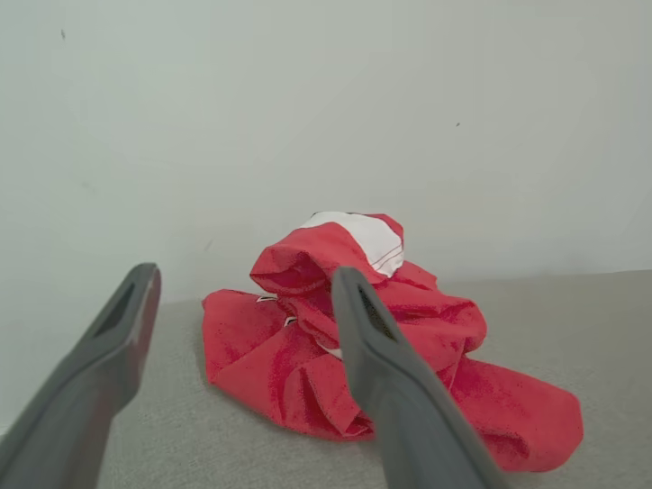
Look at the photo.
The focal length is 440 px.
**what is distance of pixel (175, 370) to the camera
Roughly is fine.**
Around 14 inches.

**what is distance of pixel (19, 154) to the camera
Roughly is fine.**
Around 17 inches.

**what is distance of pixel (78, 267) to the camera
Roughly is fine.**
Around 20 inches.

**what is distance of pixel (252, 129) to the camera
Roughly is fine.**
Around 22 inches.

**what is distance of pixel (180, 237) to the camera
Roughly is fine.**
Around 22 inches.

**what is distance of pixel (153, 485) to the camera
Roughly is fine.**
Around 10 inches.

